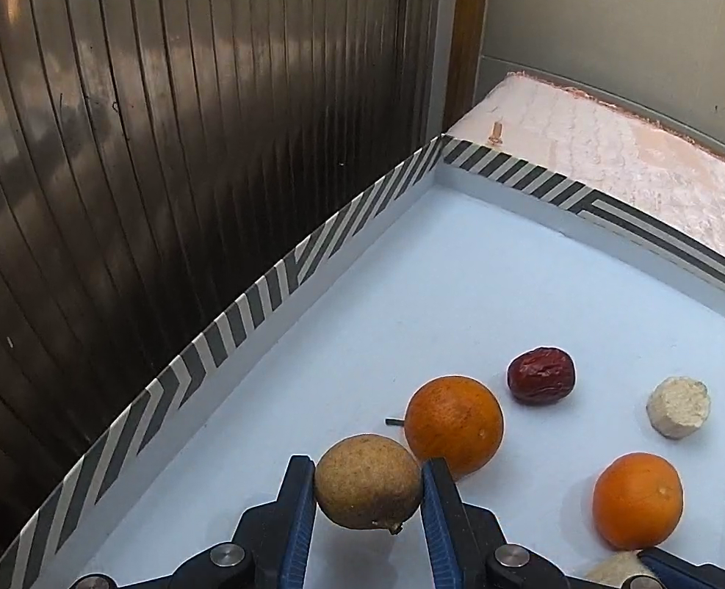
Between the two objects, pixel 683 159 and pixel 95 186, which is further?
pixel 683 159

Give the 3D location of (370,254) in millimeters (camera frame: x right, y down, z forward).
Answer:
(4, -20, 226)

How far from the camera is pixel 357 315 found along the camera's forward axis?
19.7cm

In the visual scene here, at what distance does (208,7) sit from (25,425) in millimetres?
296

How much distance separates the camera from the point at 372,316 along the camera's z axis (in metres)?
0.196

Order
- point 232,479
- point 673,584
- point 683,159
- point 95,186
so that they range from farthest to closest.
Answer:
1. point 683,159
2. point 95,186
3. point 232,479
4. point 673,584

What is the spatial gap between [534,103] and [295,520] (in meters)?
0.507

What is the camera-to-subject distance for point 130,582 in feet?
0.354

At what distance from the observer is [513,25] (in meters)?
0.634

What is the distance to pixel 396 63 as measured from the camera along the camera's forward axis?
1.792 feet

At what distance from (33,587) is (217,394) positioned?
9.6cm

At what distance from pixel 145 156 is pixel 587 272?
0.903ft

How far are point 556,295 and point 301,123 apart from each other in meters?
0.302

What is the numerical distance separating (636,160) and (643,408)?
31.5 cm

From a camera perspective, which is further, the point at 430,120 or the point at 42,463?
the point at 430,120

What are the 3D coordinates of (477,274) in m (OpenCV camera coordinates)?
(0.057, -0.011, 0.220)

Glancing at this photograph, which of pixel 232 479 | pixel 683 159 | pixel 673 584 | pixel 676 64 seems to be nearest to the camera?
pixel 673 584

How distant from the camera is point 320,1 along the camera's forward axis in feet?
1.179

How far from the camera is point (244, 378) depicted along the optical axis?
16.9 centimetres

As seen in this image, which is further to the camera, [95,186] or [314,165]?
[314,165]

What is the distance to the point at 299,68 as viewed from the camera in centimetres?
37.6

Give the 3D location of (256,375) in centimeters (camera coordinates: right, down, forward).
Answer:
(-4.1, 3.1, 17.0)

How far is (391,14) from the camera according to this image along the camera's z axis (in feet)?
1.589
